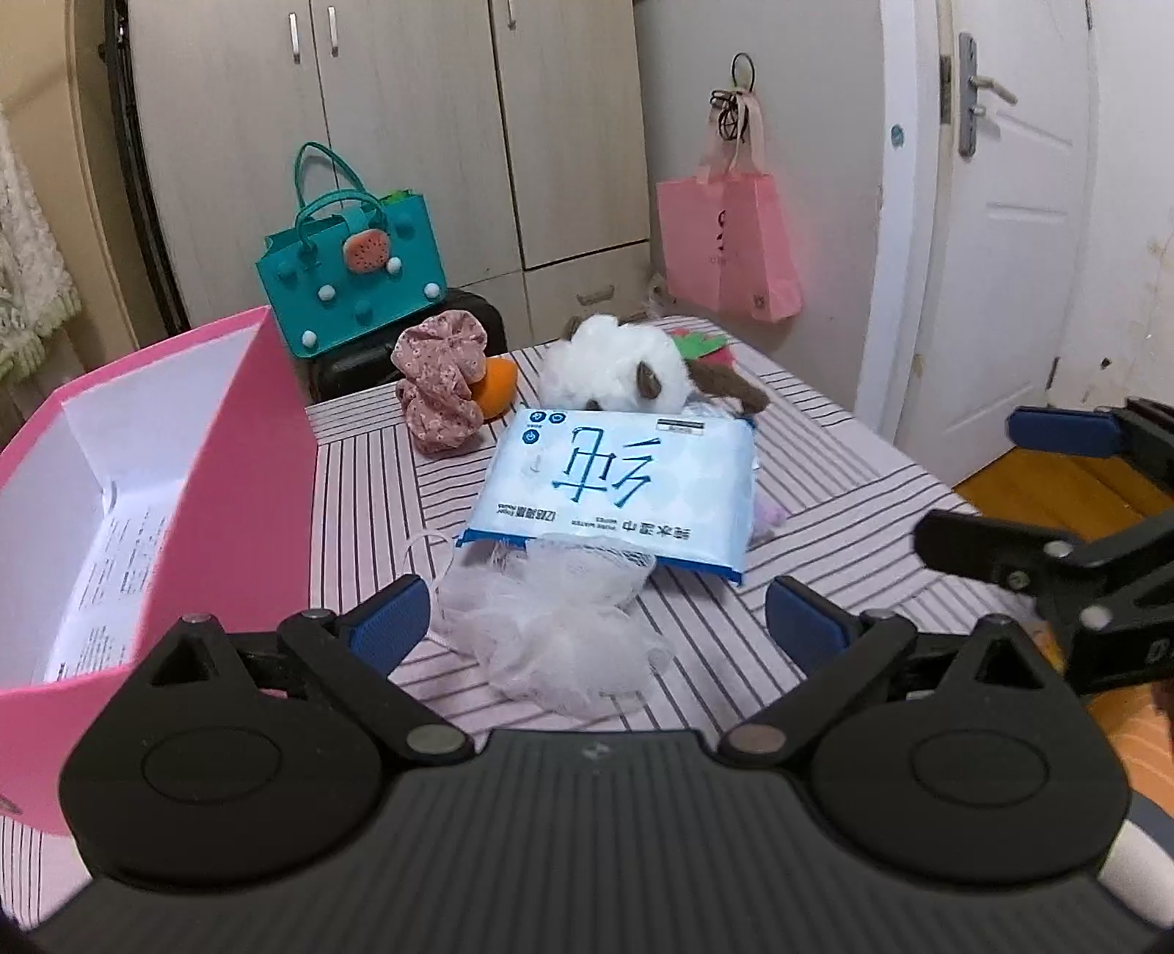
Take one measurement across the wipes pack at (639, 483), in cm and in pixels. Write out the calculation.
True size ≈ 12.0 cm
Endpoints: (490, 465), (753, 497)
Size in the image = √((753 − 490)² + (497 − 465)²) = 265 px
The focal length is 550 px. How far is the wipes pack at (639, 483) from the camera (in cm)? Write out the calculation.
Distance from the camera = focal length × true size ÷ size in the image = 550 × 12.0 ÷ 265 = 24.9 cm
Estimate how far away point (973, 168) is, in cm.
67.5
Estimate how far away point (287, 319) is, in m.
0.775
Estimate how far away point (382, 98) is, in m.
0.817
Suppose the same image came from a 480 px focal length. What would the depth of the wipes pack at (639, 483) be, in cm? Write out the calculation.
Distance from the camera = focal length × true size ÷ size in the image = 480 × 12.0 ÷ 265 = 21.7 cm
